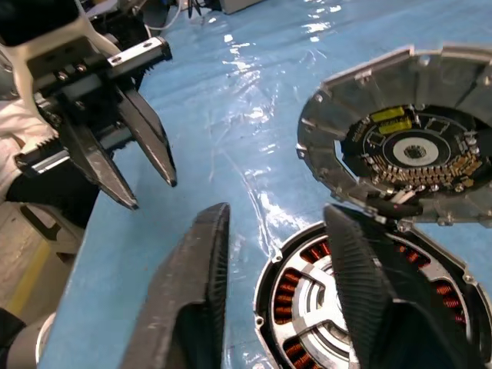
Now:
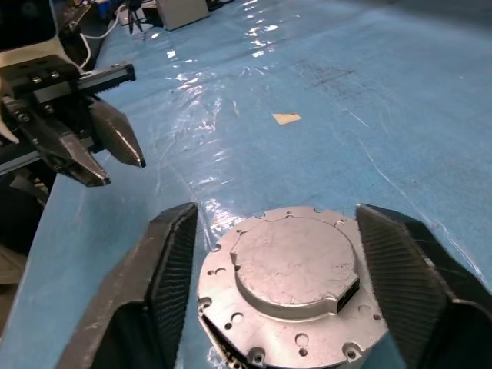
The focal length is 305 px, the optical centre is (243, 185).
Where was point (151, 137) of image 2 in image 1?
[207, 122]
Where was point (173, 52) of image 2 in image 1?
[230, 36]
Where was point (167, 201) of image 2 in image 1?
[221, 191]
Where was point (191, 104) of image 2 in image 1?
[249, 90]
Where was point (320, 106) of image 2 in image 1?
hidden
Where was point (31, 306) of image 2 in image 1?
[82, 287]
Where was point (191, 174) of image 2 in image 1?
[246, 164]
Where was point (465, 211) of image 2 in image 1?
out of view
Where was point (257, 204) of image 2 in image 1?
[321, 201]
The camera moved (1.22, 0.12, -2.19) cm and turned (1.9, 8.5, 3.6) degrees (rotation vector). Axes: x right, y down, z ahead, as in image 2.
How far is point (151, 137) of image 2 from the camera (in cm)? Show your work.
Match in image 1: (207, 122)
Lens distortion: small
With the camera's turn undone = (207, 122) rotated by (-1.9, -8.5, -3.6) degrees = (157, 135)
Disparity in x = 157 - 151 = 6 px, too small to triangulate
Depth ≈ 37.6 cm
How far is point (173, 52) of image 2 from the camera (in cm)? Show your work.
Match in image 1: (230, 36)
Lens distortion: small
With the camera's turn undone = (230, 36) rotated by (-1.9, -8.5, -3.6) degrees = (175, 48)
Disparity in y = 48 - 52 = -4 px, too small to triangulate
Depth ≈ 61.8 cm
